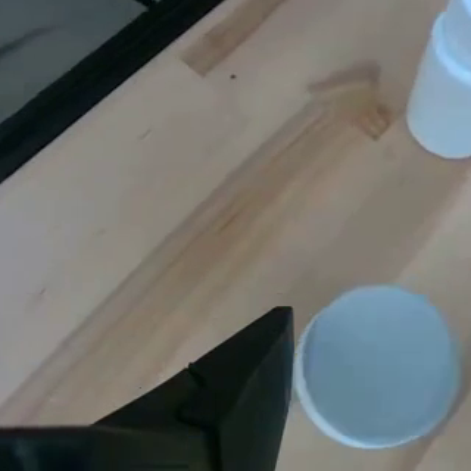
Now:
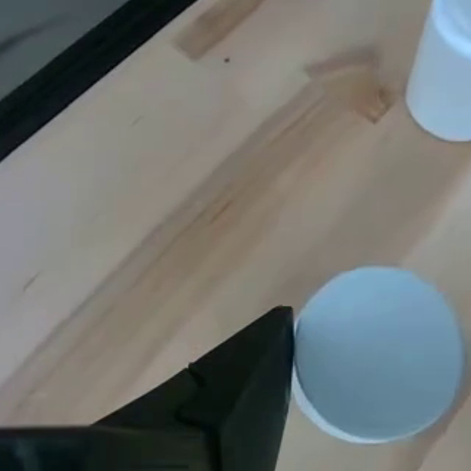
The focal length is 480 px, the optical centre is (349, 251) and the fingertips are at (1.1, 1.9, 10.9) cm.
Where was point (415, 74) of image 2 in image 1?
[415, 95]
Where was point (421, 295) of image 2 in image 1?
[417, 309]
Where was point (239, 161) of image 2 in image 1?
[244, 175]
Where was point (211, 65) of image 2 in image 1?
[217, 81]
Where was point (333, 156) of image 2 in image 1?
[335, 172]
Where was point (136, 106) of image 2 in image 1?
[145, 120]
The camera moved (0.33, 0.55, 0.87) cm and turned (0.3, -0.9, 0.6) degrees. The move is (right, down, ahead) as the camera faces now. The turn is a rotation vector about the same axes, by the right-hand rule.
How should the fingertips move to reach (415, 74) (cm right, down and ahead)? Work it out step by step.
Same point in image 1: (415, 95)
Lens distortion: small
Corrected for the turn = (415, 95) rotated by (-0.3, 0.9, -0.6) degrees = (421, 97)
Disparity in y = 97 - 74 = 23 px
Pixels from centre = 97 - 251 = -154 px
Depth = (focal length * move down - pixels from centre * move ahead) / disparity = (480 * 0.55 - (-154) * 0.87) / 23 = (264 - (-133.98)) / 23 = 397.98 / 23 = 17.3 cm
Right of the camera = (x - centre x) * depth / focal length = (415 - 349) * 17.3 / 480 = 2.4 cm
Down from the camera = (y - centre y) * depth / focal length = (74 - 251) * 17.3 / 480 = -6.4 cm
From the fingertips = (right, down, depth) - fingertips = (2.4, -6.4, 17.3) - (1.1, 1.9, 10.9) = (1.3, -8.3, 6.4) cm
Between the fingers? no
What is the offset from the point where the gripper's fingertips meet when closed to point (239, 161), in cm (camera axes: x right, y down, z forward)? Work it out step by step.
Same point in image 1: (244, 175)
Lens distortion: small
Corrected for the turn = (244, 175) rotated by (-0.3, 0.9, -0.6) degrees = (251, 179)
Disparity in y = 179 - 161 = 18 px
Pixels from centre = 179 - 251 = -72 px
Depth = (focal length * move down - pixels from centre * move ahead) / disparity = (480 * 0.55 - (-72) * 0.87) / 18 = (264 - (-62.64)) / 18 = 326.64 / 18 = 18.1 cm
Right of the camera = (x - centre x) * depth / focal length = (239 - 349) * 18.1 / 480 = -4.1 cm
Down from the camera = (y - centre y) * depth / focal length = (161 - 251) * 18.1 / 480 = -3.4 cm
From the fingertips = (right, down, depth) - fingertips = (-4.1, -3.4, 18.1) - (1.1, 1.9, 10.9) = (-5.2, -5.3, 7.2) cm
Between the fingers? no
